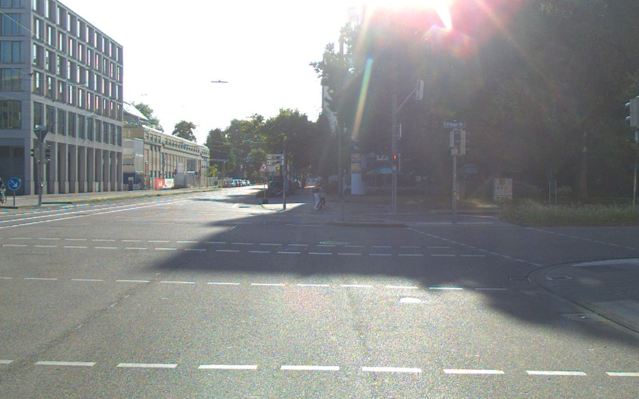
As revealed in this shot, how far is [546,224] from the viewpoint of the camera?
24.1m

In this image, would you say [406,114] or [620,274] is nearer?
[620,274]

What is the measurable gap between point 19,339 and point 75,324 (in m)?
0.90

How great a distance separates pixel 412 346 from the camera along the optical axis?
723 centimetres

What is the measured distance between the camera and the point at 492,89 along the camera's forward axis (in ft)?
138

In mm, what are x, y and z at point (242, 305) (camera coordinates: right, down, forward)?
(-985, 1298, 9419)

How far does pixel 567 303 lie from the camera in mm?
10002

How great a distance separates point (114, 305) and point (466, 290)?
513 cm

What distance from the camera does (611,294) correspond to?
10439 mm

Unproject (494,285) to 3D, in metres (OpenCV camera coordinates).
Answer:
(2.84, 1.33, 11.76)

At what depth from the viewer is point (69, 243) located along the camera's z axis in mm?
17470

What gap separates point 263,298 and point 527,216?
53.7ft

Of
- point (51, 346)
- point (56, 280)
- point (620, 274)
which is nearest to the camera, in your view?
point (51, 346)

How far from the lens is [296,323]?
320 inches

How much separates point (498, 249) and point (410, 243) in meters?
2.48

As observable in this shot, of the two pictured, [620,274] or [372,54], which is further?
[372,54]

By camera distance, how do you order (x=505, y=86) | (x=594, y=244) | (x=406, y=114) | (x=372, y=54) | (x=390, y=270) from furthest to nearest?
(x=372, y=54), (x=406, y=114), (x=505, y=86), (x=594, y=244), (x=390, y=270)

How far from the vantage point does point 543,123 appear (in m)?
43.1

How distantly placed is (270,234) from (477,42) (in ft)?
84.3

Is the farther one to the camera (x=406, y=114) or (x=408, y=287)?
(x=406, y=114)

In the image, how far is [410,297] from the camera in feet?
34.2

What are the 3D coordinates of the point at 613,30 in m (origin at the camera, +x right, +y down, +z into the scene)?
(17.70, -9.69, 43.12)

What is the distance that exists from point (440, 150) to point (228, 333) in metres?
41.6
